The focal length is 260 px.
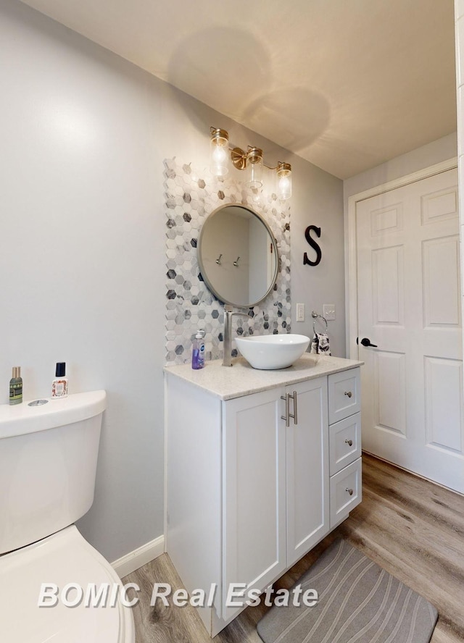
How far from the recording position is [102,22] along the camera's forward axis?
3.34 ft

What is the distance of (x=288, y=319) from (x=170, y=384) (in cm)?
92

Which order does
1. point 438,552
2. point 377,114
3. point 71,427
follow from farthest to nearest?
point 377,114, point 438,552, point 71,427

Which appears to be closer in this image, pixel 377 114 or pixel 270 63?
pixel 270 63

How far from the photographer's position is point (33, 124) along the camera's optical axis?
96cm

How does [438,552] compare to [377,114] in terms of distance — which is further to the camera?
[377,114]

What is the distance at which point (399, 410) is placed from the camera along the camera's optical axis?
196cm

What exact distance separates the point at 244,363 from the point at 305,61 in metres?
1.44

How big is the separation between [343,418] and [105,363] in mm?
1160

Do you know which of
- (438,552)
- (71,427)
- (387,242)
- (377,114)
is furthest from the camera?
(387,242)

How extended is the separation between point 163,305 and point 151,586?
1228 mm

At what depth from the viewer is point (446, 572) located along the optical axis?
3.79 feet

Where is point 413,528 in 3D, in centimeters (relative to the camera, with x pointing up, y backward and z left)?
(-112, -139, -98)

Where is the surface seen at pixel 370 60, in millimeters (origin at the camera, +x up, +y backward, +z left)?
(1193, -1180, -634)

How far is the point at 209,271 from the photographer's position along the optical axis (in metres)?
1.38

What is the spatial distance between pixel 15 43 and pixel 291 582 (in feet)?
7.87

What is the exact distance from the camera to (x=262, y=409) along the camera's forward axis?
0.97 metres

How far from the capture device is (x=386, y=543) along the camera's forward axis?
1.30 metres

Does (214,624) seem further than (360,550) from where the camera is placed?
No

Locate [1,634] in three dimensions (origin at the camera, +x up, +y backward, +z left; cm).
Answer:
(-67, -55, 49)

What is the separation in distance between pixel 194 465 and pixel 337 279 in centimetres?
180

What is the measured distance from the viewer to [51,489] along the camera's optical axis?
85 centimetres

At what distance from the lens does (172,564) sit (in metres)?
1.21
